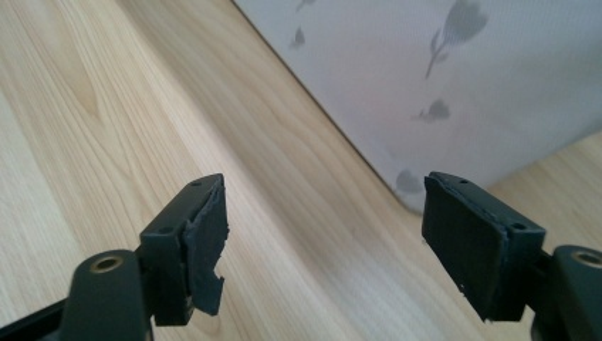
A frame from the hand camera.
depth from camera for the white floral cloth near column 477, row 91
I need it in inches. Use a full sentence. From the look of it, the white floral cloth near column 477, row 91 is 5.7 inches from the camera.
